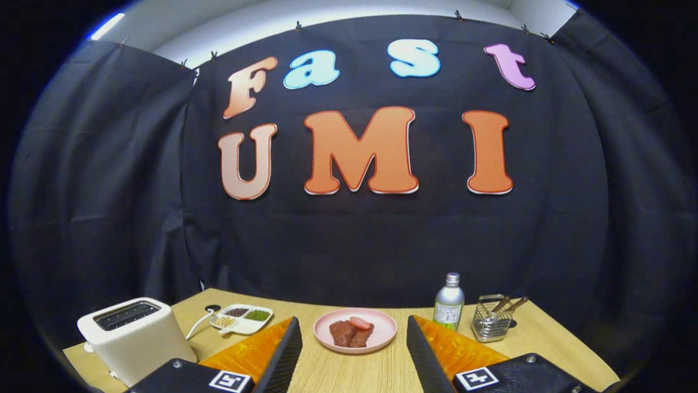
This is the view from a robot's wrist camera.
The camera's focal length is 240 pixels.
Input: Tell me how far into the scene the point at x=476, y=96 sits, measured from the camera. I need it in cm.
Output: 63.9 cm.
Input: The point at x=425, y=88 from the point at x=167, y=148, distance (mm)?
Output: 1165 mm.
